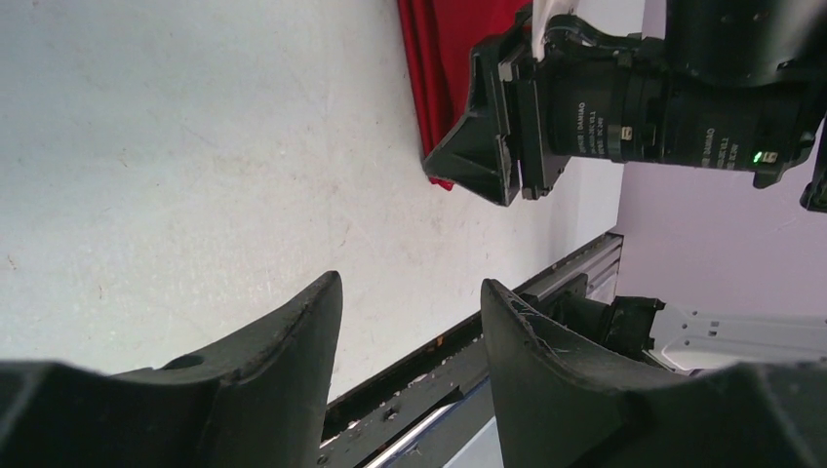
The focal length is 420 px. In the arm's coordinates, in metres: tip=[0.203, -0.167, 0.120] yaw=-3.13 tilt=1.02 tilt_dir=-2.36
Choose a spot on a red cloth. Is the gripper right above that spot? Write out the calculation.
Red cloth: pixel (446, 24)
Going straight down, the gripper lands at: (247, 235)
Error right in the image ≈ 0.157 m
Error up in the image ≈ 0.127 m
Image right, in the arm's axes = (cos(yaw), sin(yaw)) = (cos(-3.13), sin(-3.13)) = (-1.000, -0.012)
Image up, in the arm's axes = (-sin(yaw), cos(yaw)) = (0.012, -1.000)
Move = error right * image right + error up * image up = 0.157 * (-1.000, -0.012) + 0.127 * (0.012, -1.000) = (-0.155, -0.129) m
Goal = tip + move = (0.203, -0.167) + (-0.155, -0.129) = (0.048, -0.296) m
Distance to move = sqrt((-0.155)^2 + (-0.129)^2) = 0.202 m
Lined up (within 0.02 m)? 0.202 >= 0.02, so no
